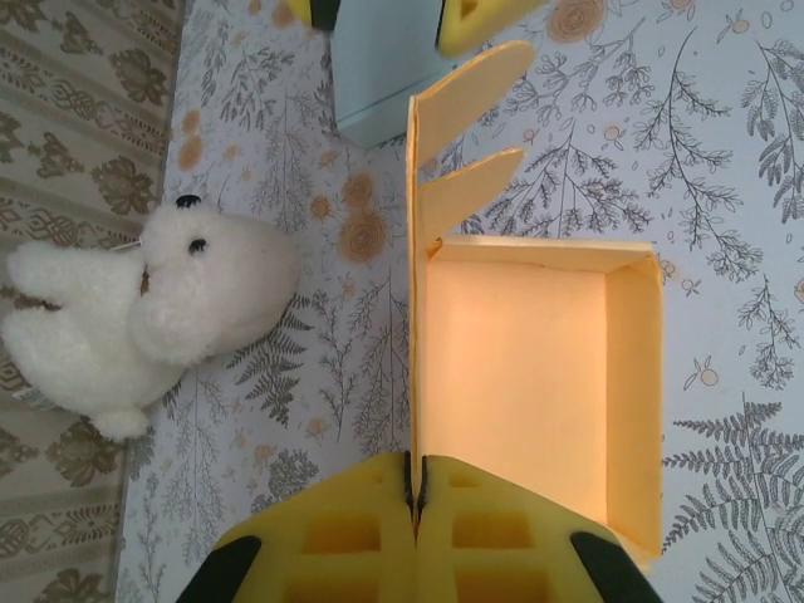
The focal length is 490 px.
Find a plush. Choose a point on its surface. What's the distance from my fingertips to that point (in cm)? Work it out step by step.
Where the fingertips would meet: at (415, 481), depth ~ 9.4 cm
Plush: at (127, 319), depth ~ 35.6 cm
Ahead = object depth - fingertip depth = 35.6 - 9.4 = 26.2 cm
Right of the fingertips ~ -20.6 cm
Down from the fingertips ~ -2.2 cm
Distance = sqrt(ahead**2 + right**2 + down**2) = sqrt(26.2**2 + (-20.6)**2 + (-2.2)**2) = 33.4 cm
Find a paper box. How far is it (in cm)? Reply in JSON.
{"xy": [537, 332], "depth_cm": 23.6}
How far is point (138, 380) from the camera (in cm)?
39.0
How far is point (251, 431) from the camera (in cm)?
41.0
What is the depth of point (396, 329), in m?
0.361
